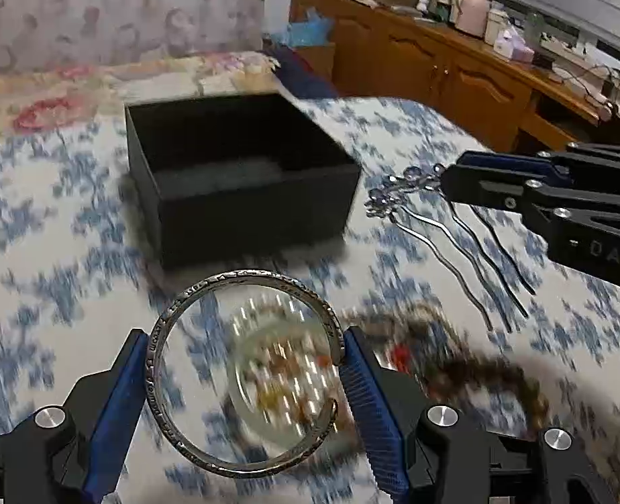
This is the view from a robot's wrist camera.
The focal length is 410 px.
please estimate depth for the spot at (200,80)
about 46.9 inches

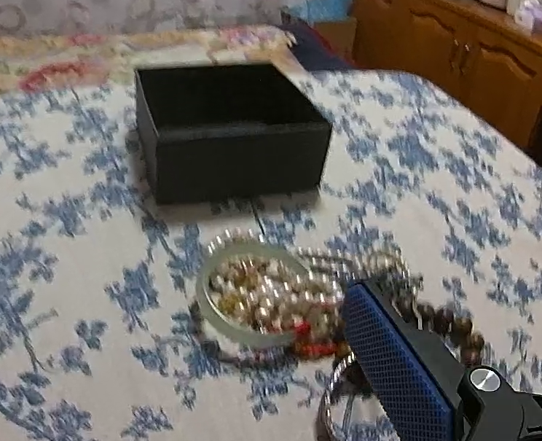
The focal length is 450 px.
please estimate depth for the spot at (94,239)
about 10.7 inches

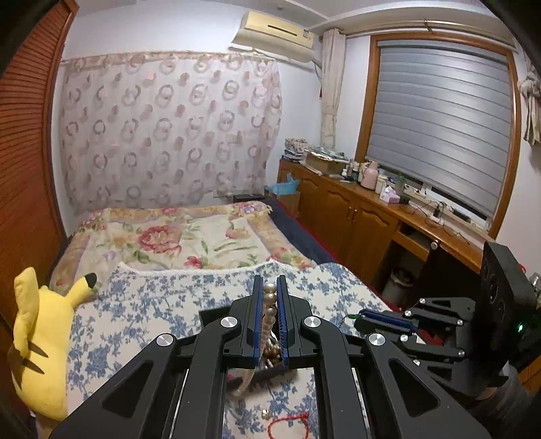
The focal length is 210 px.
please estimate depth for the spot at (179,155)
about 69.6 inches

